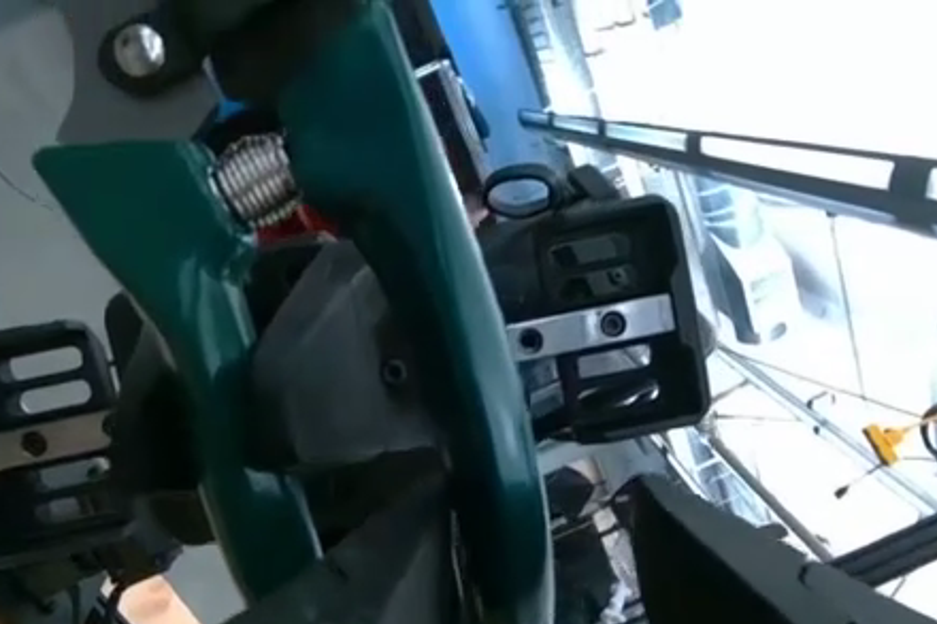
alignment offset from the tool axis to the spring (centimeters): left by 3.9, up by 5.0
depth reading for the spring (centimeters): 8.6
